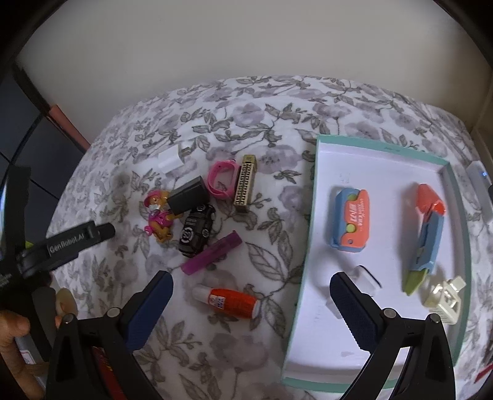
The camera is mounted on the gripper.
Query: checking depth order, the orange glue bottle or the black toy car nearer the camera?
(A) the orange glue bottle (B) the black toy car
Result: A
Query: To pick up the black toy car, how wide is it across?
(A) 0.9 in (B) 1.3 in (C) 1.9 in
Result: B
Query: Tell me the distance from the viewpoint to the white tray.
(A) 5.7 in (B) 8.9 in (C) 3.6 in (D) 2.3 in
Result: A
